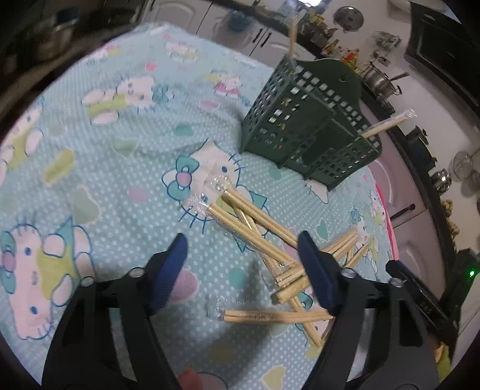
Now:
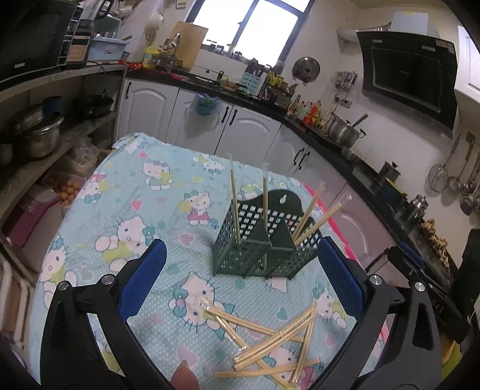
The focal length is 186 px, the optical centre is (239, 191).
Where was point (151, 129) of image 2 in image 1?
hidden
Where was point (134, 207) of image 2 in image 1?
[147, 69]
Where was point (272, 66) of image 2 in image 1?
[313, 5]
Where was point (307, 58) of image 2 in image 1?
[351, 8]
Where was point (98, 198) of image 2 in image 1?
[104, 61]
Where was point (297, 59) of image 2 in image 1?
[341, 7]
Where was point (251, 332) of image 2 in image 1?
[286, 247]
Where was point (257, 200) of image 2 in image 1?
[316, 66]
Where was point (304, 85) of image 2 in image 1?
[343, 32]
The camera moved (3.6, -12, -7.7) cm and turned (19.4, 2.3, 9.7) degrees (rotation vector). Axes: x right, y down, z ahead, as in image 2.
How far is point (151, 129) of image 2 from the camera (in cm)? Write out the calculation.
Same point in image 1: hidden, so can't triangulate
Depth ≈ 122.4 cm
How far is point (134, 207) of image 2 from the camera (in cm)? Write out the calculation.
Same point in image 1: (147, 69)
Lens distortion: too large to triangulate
Depth ≈ 34.2 cm
